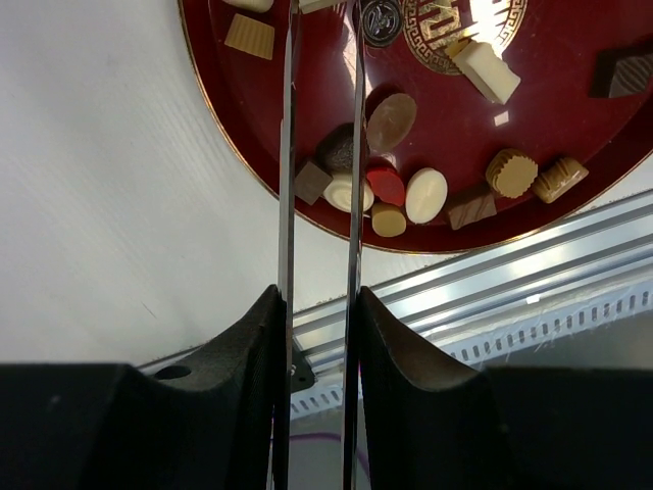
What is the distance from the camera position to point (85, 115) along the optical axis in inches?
9.52

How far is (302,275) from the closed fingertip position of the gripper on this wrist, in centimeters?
17.0

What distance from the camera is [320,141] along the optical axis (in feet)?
0.842

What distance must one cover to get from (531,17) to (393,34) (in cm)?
8.2

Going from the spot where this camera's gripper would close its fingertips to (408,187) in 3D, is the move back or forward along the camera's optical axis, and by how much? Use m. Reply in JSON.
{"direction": "forward", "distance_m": 0.115}

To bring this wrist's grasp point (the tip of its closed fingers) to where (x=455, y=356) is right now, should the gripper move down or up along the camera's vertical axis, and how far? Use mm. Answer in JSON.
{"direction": "down", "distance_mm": 86}

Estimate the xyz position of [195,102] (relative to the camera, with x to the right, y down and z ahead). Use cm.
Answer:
(-8.0, -8.8, 24.3)

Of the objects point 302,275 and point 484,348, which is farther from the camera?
point 484,348

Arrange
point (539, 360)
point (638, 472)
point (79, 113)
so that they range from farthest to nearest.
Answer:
point (539, 360)
point (79, 113)
point (638, 472)

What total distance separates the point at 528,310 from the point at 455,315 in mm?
66

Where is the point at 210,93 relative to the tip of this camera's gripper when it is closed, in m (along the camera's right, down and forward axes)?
(-0.060, -0.102, 0.068)

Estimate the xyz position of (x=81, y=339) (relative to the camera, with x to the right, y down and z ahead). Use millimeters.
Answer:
(-212, 79, 341)

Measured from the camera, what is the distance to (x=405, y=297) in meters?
0.338

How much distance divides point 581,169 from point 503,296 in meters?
0.126

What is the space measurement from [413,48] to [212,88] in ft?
0.383

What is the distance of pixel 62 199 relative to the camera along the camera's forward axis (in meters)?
0.271

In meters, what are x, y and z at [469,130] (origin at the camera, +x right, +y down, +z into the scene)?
(0.092, -0.076, 0.259)

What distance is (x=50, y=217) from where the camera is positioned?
277mm

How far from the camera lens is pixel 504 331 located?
36.7 centimetres

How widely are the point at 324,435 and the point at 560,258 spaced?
29.2 cm

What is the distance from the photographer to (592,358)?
15.57 inches

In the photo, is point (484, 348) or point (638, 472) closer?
point (638, 472)

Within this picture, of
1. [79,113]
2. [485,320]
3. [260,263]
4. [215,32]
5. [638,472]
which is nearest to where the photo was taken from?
[638,472]

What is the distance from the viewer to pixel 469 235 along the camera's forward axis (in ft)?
0.940

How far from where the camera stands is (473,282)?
13.16 inches

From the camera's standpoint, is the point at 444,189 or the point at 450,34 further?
the point at 444,189

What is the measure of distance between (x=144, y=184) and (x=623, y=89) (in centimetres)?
30.6
